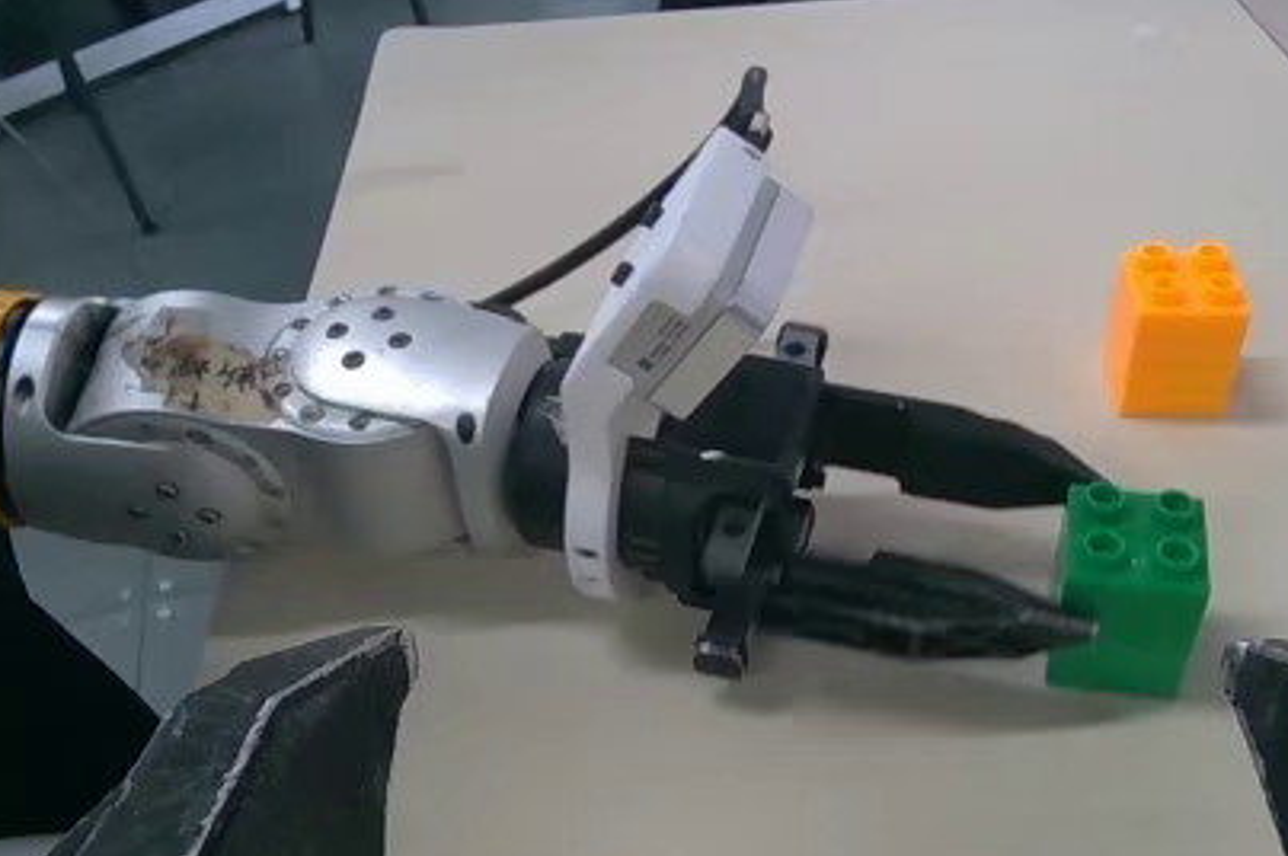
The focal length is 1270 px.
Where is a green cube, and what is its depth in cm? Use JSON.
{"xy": [1136, 550], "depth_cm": 27.9}
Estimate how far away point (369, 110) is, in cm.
52.8
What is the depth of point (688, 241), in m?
0.244
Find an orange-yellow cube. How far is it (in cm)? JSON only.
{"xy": [1184, 311], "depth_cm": 34.3}
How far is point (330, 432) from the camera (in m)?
0.287
